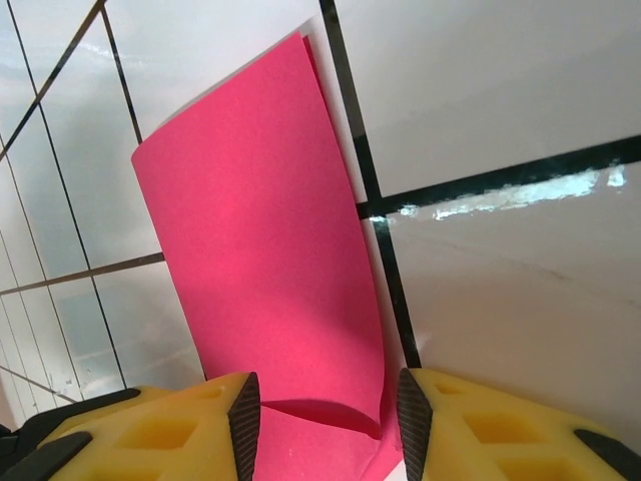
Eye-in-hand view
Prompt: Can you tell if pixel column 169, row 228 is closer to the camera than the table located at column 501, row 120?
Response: No

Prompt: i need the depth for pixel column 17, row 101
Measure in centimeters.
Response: Looks like 24.1cm.

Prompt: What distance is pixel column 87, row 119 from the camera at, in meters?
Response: I'd estimate 0.180m.

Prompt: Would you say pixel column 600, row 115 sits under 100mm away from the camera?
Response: Yes

